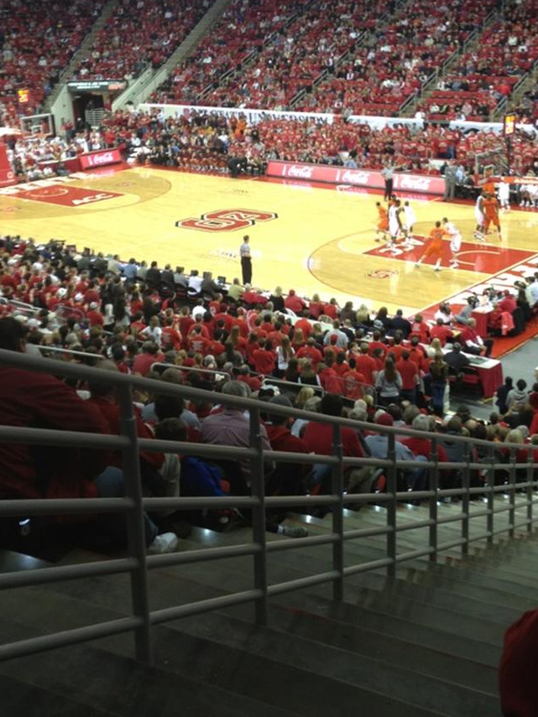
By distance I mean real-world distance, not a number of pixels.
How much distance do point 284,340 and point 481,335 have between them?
19.2 feet

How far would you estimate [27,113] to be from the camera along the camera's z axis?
48.6 metres

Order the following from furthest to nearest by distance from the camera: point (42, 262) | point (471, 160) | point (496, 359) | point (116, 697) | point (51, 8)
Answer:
point (51, 8), point (471, 160), point (42, 262), point (496, 359), point (116, 697)

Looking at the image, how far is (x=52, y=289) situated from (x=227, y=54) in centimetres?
3164

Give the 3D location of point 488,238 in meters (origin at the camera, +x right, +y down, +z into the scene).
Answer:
(6.08, -3.31, 26.19)

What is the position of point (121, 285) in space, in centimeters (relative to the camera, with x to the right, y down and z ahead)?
(-288, -143, 1889)

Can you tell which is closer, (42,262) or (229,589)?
(229,589)

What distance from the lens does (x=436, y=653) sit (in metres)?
4.09

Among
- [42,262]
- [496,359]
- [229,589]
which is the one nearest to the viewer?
[229,589]

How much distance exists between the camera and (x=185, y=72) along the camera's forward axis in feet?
154

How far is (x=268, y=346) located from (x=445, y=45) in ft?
96.6

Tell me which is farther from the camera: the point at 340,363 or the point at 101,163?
the point at 101,163

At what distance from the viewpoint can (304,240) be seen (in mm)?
26997

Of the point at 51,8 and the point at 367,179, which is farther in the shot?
the point at 51,8

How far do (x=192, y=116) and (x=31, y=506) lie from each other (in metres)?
41.8

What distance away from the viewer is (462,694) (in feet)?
11.7

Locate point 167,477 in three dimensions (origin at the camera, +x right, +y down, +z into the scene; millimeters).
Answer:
(-490, 574, 4742)

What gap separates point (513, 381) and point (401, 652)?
12.9 metres

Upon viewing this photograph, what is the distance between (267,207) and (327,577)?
27503mm

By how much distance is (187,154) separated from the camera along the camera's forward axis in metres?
39.5

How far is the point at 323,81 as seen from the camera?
41.6 metres

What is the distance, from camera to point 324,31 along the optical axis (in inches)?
1764

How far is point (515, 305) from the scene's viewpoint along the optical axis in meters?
19.2
